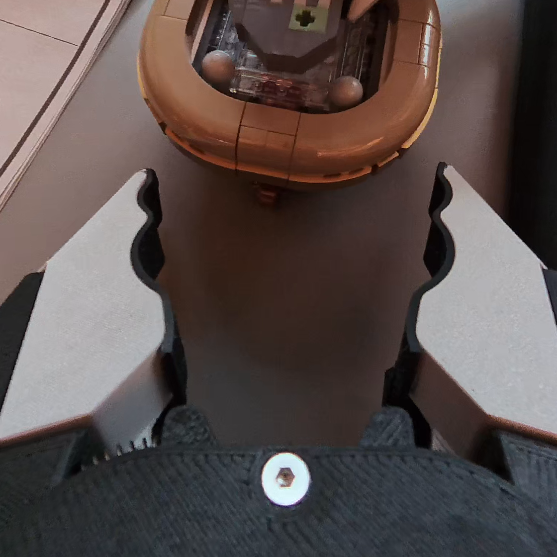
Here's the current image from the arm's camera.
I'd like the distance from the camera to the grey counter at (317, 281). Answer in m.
0.16 meters.

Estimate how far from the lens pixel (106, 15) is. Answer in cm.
17 centimeters.

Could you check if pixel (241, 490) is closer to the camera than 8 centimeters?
Yes.

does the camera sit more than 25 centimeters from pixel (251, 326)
No.

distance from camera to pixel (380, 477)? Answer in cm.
6 centimeters.

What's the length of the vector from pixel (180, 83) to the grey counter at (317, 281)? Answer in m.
0.09 meters.

